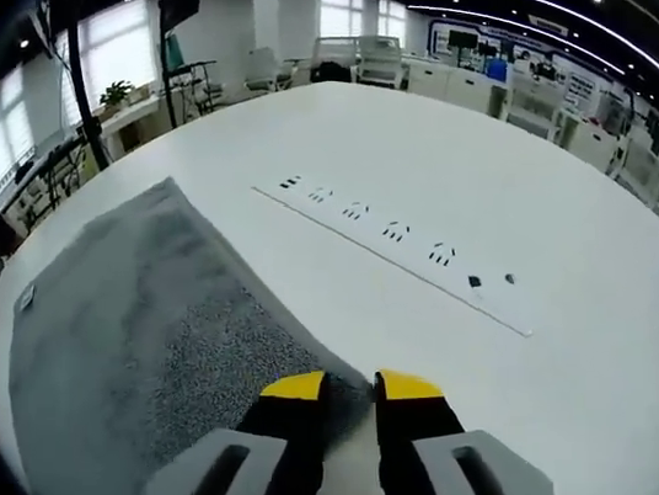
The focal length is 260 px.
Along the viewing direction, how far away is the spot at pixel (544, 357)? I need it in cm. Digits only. 12.5
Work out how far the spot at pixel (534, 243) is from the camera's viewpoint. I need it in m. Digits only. 0.206
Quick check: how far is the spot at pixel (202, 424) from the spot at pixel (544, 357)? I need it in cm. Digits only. 22.8
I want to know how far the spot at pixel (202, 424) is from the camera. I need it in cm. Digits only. 11.0
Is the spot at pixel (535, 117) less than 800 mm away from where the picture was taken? No.
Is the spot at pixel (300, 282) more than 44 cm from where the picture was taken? No.
